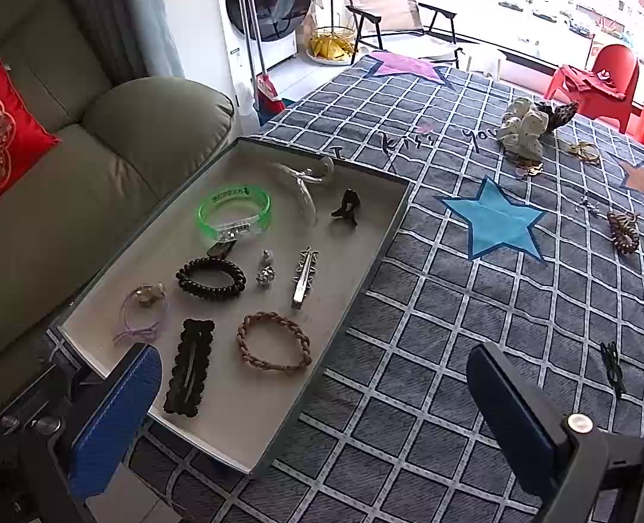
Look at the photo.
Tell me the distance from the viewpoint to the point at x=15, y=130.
~61.2 cm
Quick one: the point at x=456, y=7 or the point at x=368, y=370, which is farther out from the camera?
the point at x=456, y=7
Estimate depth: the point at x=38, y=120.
~72.0 cm
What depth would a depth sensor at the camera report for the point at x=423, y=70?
~60.5 cm
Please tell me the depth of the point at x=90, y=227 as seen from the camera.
~54.1 cm
